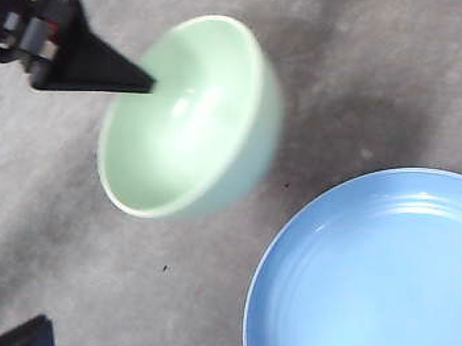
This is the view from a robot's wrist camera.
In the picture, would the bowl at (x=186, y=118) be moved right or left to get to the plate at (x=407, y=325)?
right
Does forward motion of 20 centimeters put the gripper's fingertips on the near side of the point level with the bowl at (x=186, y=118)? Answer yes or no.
Yes
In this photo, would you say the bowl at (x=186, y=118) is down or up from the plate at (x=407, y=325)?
up
